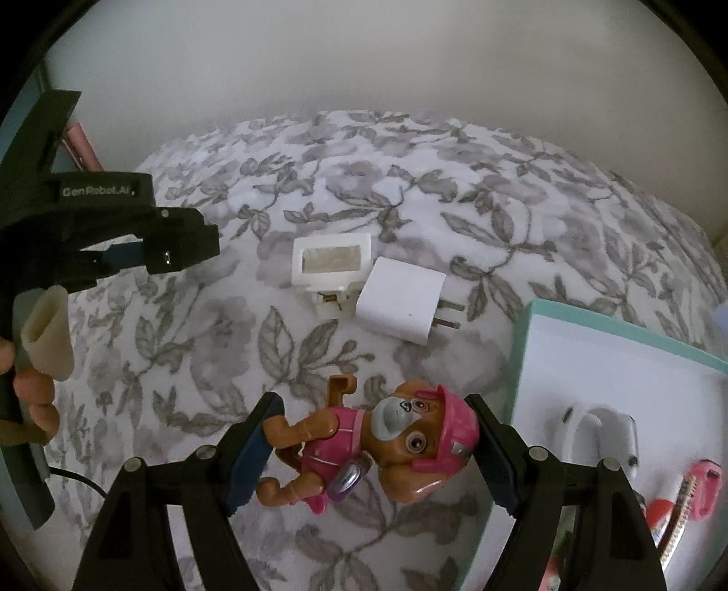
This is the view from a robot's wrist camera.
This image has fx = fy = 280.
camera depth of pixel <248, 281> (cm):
20.2
